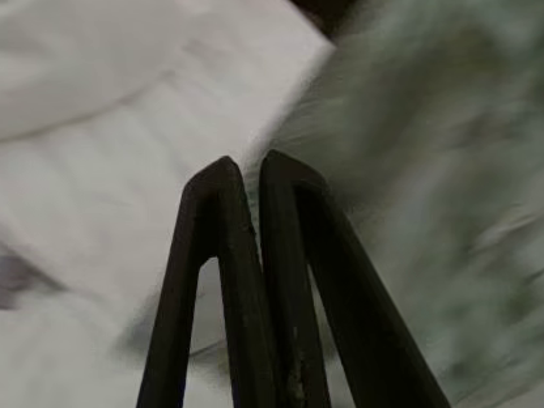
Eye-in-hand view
Operator: How far does pixel (43,200) lie from the point of view of this shot?
Robot: approx. 0.864 m
Operator: Distance of pixel (13,187) from the lens?
Robot: approx. 0.868 m
Operator: So how far away from us is pixel (199,143) in this picture?
Robot: approx. 0.979 m
Operator: Pick the farther one: pixel (33,369) or pixel (85,119).
Robot: pixel (85,119)
